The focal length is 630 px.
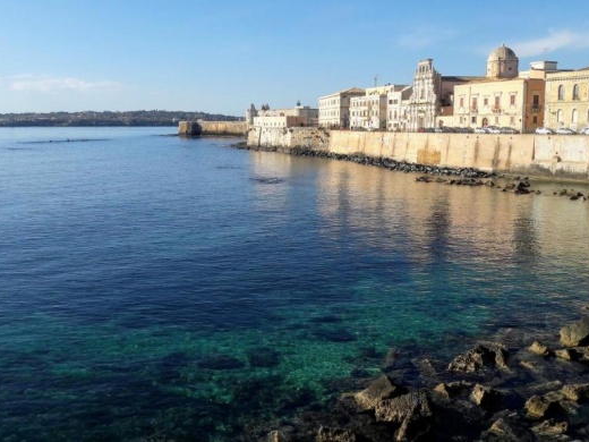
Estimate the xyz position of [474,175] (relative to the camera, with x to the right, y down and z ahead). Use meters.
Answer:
(19.00, -4.85, 66.94)

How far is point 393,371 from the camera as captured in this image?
699 inches

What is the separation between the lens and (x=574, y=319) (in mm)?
21989

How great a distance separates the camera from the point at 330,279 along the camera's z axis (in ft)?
89.3

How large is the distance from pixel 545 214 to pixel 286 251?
68.5 ft

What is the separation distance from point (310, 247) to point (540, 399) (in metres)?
18.9

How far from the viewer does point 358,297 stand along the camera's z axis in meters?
24.6

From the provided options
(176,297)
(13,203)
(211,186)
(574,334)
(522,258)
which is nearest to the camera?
(574,334)

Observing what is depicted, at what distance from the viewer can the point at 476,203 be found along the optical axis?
48797 millimetres

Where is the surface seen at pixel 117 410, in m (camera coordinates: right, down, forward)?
(-4.38, 4.68, 15.47)

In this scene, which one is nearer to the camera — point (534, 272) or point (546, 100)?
point (534, 272)

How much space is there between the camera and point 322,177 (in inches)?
2864

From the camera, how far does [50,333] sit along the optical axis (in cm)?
2045

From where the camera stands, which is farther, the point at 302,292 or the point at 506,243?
the point at 506,243

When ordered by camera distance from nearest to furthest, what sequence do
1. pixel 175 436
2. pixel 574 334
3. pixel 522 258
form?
pixel 175 436 < pixel 574 334 < pixel 522 258

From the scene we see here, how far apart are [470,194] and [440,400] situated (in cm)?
4040

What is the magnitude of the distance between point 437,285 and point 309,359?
9555 millimetres

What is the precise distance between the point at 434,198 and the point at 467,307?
28977 millimetres

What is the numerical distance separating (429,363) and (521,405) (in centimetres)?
301

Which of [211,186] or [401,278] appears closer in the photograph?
[401,278]

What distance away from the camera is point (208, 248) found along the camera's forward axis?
32962mm

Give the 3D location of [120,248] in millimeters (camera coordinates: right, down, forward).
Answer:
(-9091, 1452, 32763)

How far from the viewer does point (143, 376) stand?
17.3m
